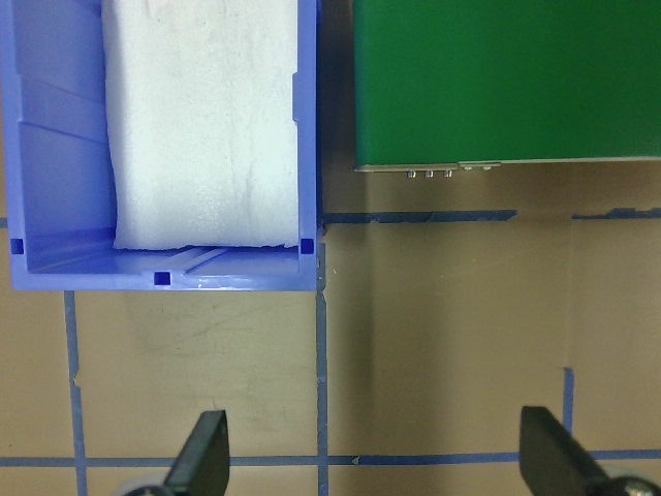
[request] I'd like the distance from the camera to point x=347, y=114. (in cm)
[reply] 43cm
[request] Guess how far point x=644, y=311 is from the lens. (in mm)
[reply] 455mm
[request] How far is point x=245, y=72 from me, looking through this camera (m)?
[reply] 0.40m
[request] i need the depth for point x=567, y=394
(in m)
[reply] 0.46m
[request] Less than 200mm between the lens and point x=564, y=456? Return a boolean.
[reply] true
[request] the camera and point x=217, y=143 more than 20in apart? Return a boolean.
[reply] false
